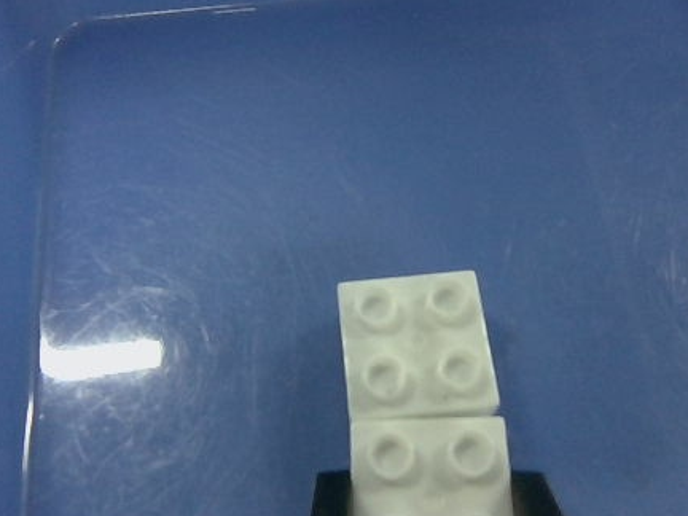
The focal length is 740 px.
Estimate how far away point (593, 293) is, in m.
0.187
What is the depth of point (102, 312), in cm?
18.2
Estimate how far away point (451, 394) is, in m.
0.153
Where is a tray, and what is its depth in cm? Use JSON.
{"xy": [204, 101], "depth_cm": 21.3}
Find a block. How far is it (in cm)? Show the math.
Pixel: (413, 330)
Edges: (344, 355), (487, 341)
Apparent size = sqrt((487 - 344)^2 + (355 - 341)^2) = 144 px
Physical size ≈ 3.1 cm
Depth = focal length * physical size / apparent size = 740 * 3.1 / 144 = 15.9 cm
